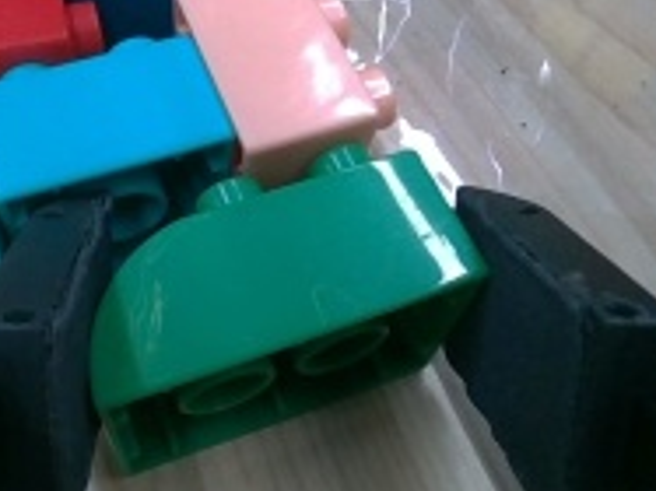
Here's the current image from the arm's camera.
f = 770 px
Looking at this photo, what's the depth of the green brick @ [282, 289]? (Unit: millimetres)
76 mm
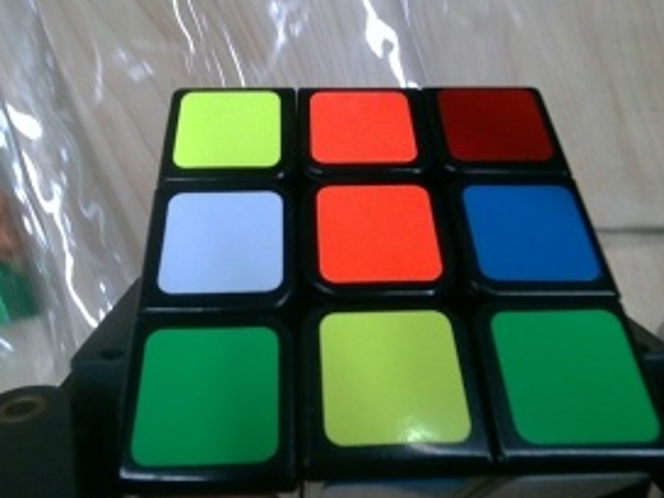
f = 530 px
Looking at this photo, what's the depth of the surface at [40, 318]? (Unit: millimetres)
217 mm
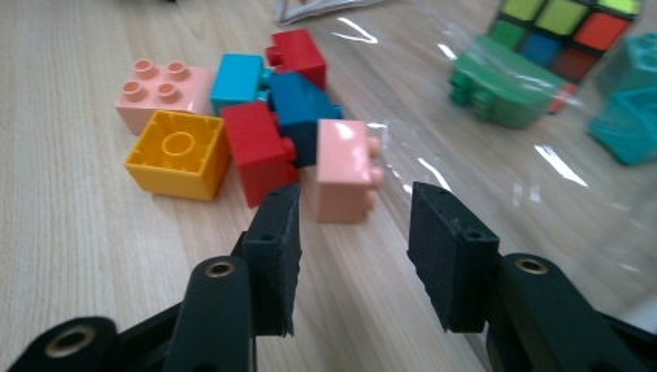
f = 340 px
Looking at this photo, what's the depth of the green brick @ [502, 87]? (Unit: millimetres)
160 mm
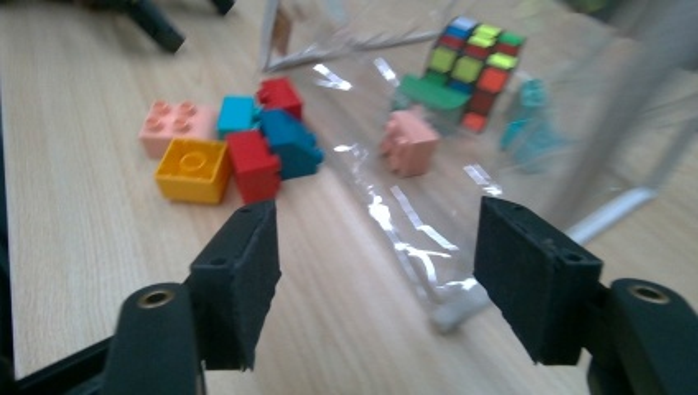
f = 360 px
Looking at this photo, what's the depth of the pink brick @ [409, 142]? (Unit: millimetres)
217 mm
